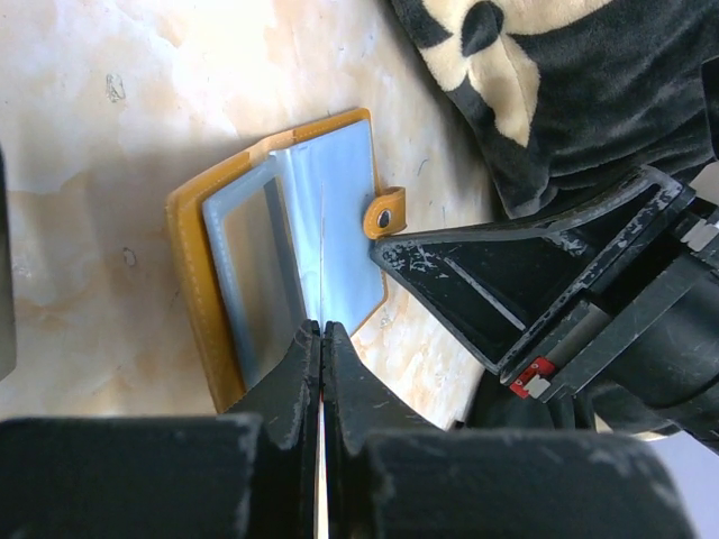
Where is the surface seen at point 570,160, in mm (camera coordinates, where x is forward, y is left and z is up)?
(322, -135, 71)

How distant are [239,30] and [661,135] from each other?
0.872ft

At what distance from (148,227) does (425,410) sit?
254 millimetres

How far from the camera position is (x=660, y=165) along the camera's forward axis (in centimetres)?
32.1

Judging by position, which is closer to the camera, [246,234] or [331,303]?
[246,234]

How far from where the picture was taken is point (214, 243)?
0.420 feet

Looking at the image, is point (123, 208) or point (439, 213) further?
point (439, 213)

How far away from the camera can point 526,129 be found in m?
0.306

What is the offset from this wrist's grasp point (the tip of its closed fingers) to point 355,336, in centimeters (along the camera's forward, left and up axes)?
(10.3, -0.9, -1.5)

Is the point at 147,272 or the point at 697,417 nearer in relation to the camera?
the point at 147,272

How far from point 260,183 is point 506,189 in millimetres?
219

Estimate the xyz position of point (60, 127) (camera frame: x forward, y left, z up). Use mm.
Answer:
(116, 75, 36)

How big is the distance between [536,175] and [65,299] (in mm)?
288

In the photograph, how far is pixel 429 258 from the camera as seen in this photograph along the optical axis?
0.226m

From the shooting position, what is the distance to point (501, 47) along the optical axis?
0.271 m

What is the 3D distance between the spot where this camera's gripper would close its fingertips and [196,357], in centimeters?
4.7

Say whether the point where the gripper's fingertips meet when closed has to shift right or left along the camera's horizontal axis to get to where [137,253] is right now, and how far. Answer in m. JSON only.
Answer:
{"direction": "left", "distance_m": 0.054}

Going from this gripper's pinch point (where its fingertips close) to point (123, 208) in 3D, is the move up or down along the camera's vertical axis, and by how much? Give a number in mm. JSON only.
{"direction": "up", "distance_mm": 37}

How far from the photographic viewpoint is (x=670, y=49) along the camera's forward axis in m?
0.265

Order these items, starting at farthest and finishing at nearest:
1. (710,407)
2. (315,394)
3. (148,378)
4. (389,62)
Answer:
(389,62) → (710,407) → (148,378) → (315,394)

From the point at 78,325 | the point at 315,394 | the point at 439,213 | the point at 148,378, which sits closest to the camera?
the point at 315,394

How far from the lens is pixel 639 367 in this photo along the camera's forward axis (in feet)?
0.643

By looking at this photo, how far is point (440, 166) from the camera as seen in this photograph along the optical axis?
330 mm

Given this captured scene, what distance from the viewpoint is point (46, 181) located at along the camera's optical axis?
4.50 inches

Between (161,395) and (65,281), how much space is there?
0.049m

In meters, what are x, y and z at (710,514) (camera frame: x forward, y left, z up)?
(0.622, -0.427, -0.300)
